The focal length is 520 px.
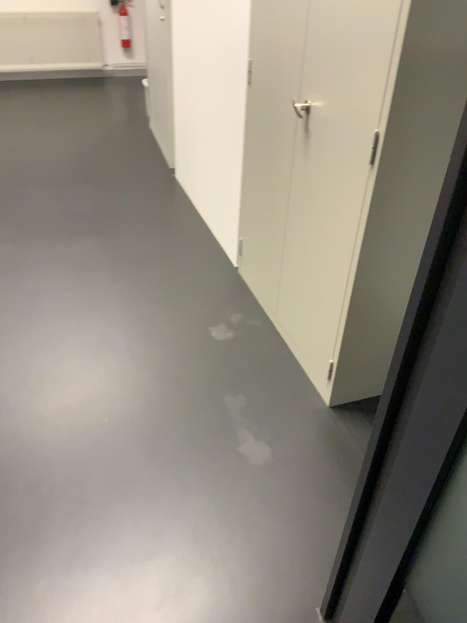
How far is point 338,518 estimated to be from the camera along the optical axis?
1.55m

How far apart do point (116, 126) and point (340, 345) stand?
3648 millimetres

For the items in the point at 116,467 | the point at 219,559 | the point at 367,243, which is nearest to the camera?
the point at 219,559

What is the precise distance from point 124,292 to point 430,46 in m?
1.69

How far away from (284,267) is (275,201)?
256mm

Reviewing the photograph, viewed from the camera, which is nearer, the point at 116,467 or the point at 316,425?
the point at 116,467

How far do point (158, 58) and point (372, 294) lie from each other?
2.79 meters

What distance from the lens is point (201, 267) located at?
270 centimetres

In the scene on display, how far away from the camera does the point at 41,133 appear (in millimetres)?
4398

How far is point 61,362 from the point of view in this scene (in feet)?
6.78

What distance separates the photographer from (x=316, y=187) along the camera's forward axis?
1697 mm

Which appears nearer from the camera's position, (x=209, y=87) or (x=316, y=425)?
(x=316, y=425)

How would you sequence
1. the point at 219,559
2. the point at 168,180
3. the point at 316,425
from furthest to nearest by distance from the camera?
the point at 168,180, the point at 316,425, the point at 219,559

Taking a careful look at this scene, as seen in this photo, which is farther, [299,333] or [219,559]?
[299,333]

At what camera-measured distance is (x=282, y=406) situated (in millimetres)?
1913

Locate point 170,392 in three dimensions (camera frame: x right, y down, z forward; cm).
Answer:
(-23, 33, 196)

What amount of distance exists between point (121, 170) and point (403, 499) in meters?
3.39

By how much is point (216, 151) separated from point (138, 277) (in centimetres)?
75

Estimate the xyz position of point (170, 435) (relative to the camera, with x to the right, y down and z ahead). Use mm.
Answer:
(-214, 449, 1787)

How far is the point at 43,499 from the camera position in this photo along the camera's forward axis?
5.14 feet

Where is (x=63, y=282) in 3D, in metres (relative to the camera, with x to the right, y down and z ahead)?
(-0.83, -0.11, 2.55)

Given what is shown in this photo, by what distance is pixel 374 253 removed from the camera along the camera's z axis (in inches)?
62.6

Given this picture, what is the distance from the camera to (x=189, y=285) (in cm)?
257
